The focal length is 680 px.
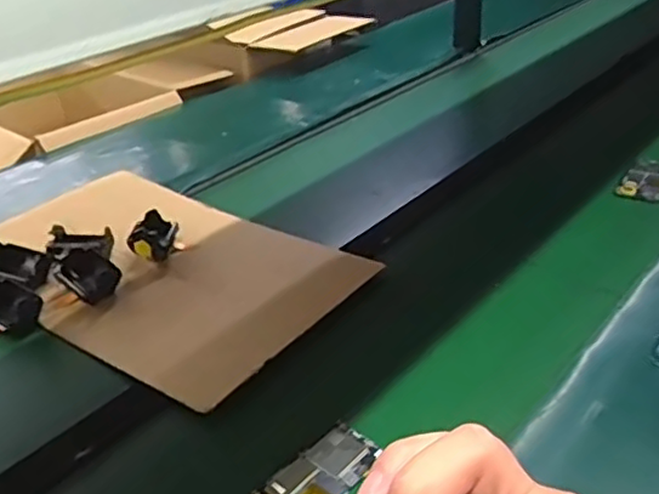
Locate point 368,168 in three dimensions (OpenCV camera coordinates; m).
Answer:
(0.060, -0.119, 1.042)

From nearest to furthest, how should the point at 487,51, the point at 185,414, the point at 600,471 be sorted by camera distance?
1. the point at 600,471
2. the point at 185,414
3. the point at 487,51

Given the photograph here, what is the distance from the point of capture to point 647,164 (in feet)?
3.297

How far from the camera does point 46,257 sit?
87.3 cm

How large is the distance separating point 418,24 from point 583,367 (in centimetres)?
118.2

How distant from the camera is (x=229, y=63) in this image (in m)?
1.583

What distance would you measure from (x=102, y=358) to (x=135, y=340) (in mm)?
39

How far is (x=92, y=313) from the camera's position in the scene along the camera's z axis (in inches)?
32.20

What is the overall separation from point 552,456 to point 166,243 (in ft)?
1.813

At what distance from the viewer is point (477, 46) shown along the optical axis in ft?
5.154

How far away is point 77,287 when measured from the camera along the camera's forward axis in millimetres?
831

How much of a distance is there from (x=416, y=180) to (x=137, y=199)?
41.7cm

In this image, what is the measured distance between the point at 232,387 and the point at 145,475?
111 mm

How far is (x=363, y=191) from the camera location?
1.046m

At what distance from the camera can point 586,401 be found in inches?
24.27

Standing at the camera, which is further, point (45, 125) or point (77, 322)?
point (45, 125)

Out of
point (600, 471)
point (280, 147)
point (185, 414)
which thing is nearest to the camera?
point (600, 471)

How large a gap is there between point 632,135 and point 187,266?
727 mm

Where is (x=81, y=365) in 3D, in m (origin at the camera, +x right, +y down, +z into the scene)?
(-0.267, 0.129, 0.758)

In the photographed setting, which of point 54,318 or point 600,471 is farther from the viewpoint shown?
point 54,318

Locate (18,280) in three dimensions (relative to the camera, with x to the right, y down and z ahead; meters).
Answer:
(-0.364, 0.041, 0.836)

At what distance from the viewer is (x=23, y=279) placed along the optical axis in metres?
0.844

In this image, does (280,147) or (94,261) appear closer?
(94,261)
